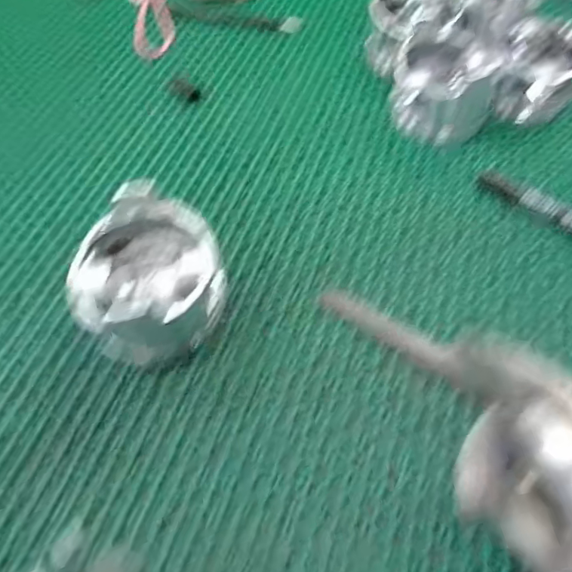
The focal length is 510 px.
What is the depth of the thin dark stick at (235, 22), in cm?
55.7
